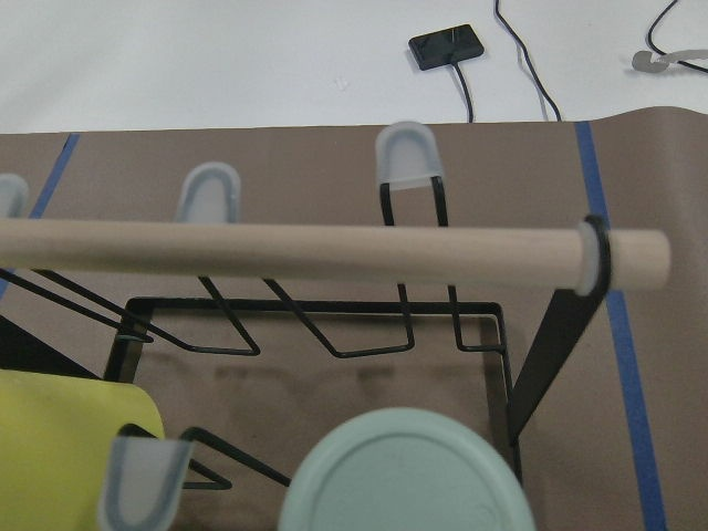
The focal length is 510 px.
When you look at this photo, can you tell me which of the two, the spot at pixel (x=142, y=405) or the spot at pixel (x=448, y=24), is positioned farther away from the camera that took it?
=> The spot at pixel (x=448, y=24)
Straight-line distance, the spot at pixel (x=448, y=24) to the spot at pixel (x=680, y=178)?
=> Approximately 37.4cm
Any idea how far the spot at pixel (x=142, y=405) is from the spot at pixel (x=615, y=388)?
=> Approximately 23.4cm
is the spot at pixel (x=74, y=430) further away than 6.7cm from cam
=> Yes
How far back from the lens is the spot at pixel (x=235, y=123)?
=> Approximately 56.5cm
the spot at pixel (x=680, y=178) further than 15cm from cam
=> Yes
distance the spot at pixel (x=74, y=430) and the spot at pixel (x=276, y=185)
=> Approximately 24.3cm
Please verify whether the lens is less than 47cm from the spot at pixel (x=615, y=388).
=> Yes
